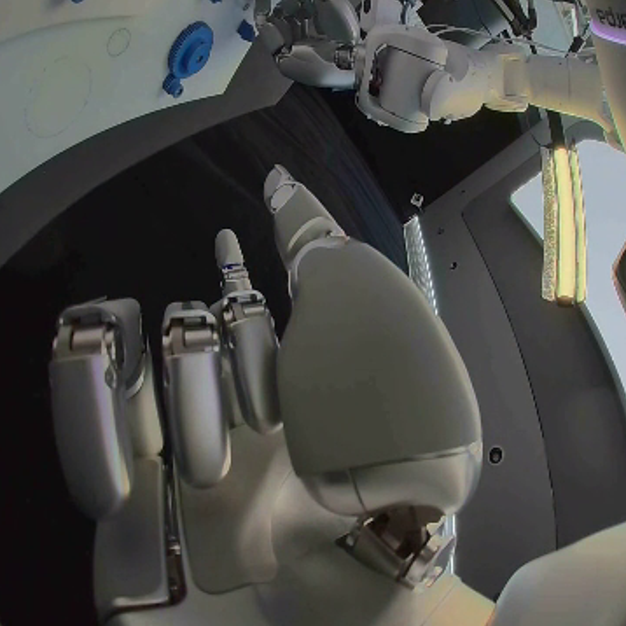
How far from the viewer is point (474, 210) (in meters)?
2.016

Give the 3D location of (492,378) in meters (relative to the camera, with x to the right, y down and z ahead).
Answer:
(1.144, 0.361, 1.267)

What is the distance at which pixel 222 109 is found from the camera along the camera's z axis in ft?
1.284

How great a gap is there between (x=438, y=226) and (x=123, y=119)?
2674 millimetres

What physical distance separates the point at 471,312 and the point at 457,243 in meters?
0.676

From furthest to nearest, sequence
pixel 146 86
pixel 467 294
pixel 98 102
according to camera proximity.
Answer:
pixel 467 294 > pixel 146 86 > pixel 98 102

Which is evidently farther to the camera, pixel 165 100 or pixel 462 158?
pixel 462 158

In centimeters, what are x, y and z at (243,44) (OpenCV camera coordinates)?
(-9.9, -32.5, 25.2)

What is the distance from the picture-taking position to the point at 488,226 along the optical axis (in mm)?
1813

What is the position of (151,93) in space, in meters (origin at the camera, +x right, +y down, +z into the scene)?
(-0.184, -0.198, 0.180)

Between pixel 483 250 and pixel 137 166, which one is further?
pixel 483 250

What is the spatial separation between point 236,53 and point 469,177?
2976mm

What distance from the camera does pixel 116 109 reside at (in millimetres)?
149

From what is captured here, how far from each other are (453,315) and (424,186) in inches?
57.54

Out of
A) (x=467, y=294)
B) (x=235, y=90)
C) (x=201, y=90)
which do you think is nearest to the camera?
(x=201, y=90)

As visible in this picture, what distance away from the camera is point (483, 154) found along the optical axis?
2.168 metres

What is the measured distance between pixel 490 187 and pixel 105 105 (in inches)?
116.10

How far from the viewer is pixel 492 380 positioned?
1.263 metres

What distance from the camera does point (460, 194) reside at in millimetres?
2247

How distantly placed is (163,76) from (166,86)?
0.038 feet

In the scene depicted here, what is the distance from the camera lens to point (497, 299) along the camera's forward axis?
146.9cm

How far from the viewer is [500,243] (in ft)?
5.388

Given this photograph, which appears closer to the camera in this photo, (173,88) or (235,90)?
(173,88)
